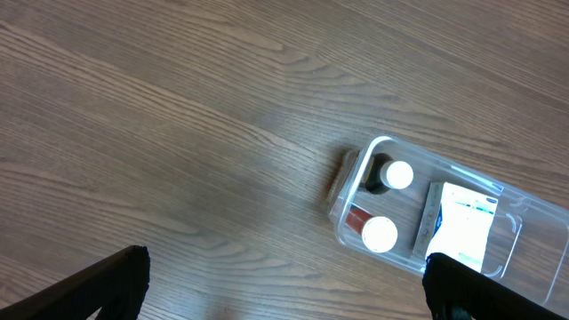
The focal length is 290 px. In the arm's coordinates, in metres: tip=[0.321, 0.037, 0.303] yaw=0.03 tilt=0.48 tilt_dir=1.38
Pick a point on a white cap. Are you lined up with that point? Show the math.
White cap: at (380, 229)
Where the gripper would land: (260, 187)
Offset right in the picture ≈ 0.110 m
Offset up in the picture ≈ -0.028 m
Picture right, in the arm's axes = (cos(yaw), sin(yaw)) = (cos(0.03), sin(0.03)) = (1.000, 0.030)
Picture up, in the arm's axes = (-sin(yaw), cos(yaw)) = (-0.030, 1.000)
Move = offset right × picture right + offset up × picture up = 0.110 × (1.000, 0.030) + (-0.028) × (-0.030, 1.000) = (0.111, -0.025) m
Goal = tip + move = (0.321, 0.037) + (0.111, -0.025) = (0.432, 0.012) m
Length of the move = √(0.111² + (-0.025)²) = 0.114 m
Lined up (within 0.02 m)? 0.114 ≥ 0.02, so no
